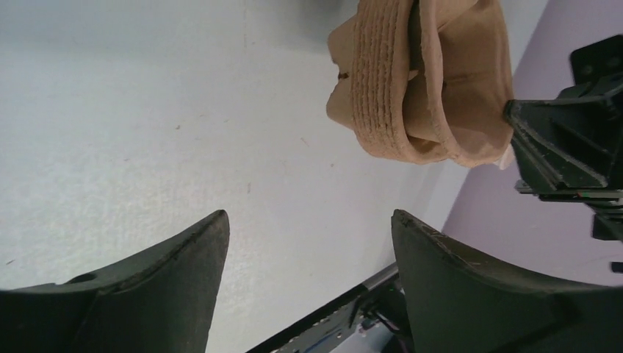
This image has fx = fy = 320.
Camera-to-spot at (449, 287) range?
About 0.085 m.

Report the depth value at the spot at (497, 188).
About 0.763 m.

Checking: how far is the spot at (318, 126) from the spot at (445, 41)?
About 0.128 m.

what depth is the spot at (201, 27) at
About 0.185 m.

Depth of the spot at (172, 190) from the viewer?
About 0.220 m.

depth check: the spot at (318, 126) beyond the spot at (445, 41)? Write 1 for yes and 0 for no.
1

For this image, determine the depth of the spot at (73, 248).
About 0.190 m.

